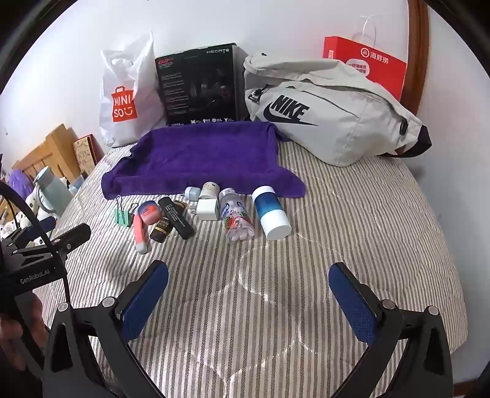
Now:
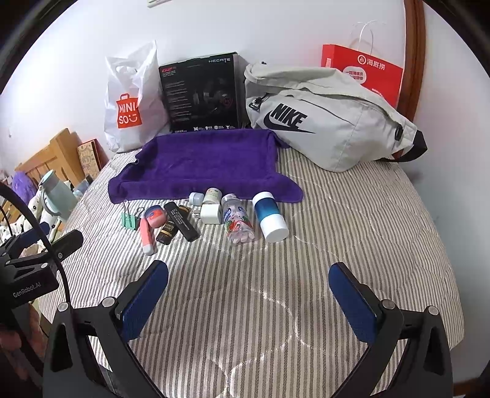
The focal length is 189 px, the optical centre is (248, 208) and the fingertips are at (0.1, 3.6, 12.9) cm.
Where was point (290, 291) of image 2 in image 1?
[293, 293]
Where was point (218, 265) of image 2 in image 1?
[215, 265]
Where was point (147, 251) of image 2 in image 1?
[140, 250]
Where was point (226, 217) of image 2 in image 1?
[224, 213]
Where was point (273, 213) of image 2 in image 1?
[274, 209]
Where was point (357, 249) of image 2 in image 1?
[362, 247]
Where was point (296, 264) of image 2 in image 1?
[299, 264]
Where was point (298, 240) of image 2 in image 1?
[301, 237]
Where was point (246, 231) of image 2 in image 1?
[246, 228]
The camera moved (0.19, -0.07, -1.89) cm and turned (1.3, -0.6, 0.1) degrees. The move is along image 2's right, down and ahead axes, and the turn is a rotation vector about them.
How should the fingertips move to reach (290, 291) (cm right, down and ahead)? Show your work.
In image 1: (293, 293)
Lens distortion: small
Corrected for the turn = (293, 293) rotated by (-1.3, 0.6, -0.1) degrees = (296, 298)
Shift in y = 298 - 291 = 7 px, too small to triangulate
Estimated depth ≈ 22.0 cm
Right of the camera ≈ 5.3 cm
Down from the camera ≈ 10.7 cm
Offset = (right, down, depth) - fingertips = (5.3, 10.7, 22.0) - (0.1, 3.6, 12.9) = (5.2, 7.1, 9.1) cm
If I closed now, would that point be between the fingertips? no
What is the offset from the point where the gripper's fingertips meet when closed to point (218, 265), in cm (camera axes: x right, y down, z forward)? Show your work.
In image 1: (215, 265)
Lens distortion: small
Corrected for the turn = (215, 265) rotated by (-1.3, 0.6, -0.1) degrees = (217, 270)
Shift in y = 270 - 265 = 5 px, too small to triangulate
Estimated depth ≈ 25.1 cm
Right of the camera ≈ -4.3 cm
Down from the camera ≈ 8.0 cm
Offset = (right, down, depth) - fingertips = (-4.3, 8.0, 25.1) - (0.1, 3.6, 12.9) = (-4.4, 4.4, 12.2) cm
If I closed now, would that point be between the fingertips? no
